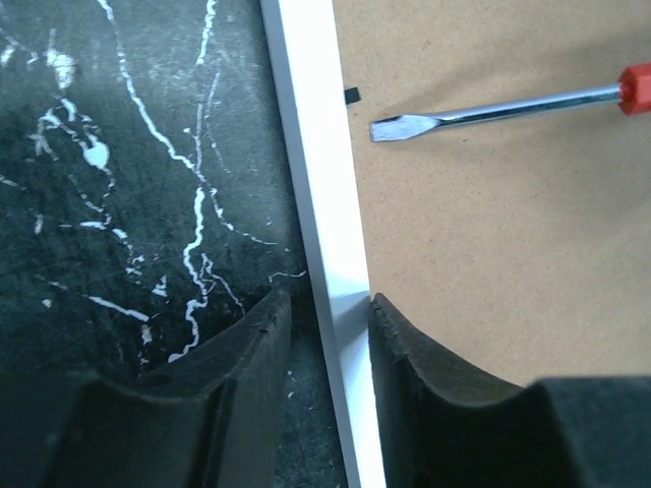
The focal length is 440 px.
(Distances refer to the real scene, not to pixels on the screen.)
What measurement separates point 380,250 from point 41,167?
10.4 cm

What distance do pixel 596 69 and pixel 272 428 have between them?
184 mm

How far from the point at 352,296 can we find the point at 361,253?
0.01 m

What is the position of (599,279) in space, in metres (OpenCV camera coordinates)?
(0.135, 0.017, 0.212)

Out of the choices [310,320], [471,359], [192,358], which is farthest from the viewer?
[471,359]

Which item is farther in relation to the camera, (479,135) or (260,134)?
(479,135)

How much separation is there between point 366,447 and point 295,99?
13.1cm

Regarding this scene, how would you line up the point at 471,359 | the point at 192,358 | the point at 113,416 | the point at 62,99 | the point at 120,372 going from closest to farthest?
the point at 113,416
the point at 192,358
the point at 62,99
the point at 120,372
the point at 471,359

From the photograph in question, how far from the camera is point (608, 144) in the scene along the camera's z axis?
19.1 centimetres

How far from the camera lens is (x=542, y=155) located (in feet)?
0.58

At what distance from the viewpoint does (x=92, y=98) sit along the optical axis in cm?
11.5

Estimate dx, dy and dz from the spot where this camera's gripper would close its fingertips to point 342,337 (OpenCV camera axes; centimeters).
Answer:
(0.5, 1.3, 0.2)

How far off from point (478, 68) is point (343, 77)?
5.3 cm

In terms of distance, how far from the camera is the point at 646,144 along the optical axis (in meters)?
0.20

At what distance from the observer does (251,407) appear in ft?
0.25

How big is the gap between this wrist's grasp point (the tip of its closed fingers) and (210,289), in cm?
3.8

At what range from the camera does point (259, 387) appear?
8.6 centimetres

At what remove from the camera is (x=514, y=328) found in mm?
195

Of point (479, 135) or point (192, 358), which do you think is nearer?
point (192, 358)

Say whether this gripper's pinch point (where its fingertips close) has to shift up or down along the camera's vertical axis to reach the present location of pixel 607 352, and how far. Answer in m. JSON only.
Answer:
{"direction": "down", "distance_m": 0.039}

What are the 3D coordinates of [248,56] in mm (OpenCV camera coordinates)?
(-22, -55, 129)

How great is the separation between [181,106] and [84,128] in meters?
0.03

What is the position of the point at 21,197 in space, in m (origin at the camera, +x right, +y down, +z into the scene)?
(-0.078, -0.012, 0.113)

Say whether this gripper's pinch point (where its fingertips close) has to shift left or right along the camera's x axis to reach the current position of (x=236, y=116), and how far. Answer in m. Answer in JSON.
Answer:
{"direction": "left", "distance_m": 0.027}

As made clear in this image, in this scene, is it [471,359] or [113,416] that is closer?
[113,416]

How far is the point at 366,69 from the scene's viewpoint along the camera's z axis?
0.442 ft

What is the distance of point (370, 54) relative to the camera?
0.13m
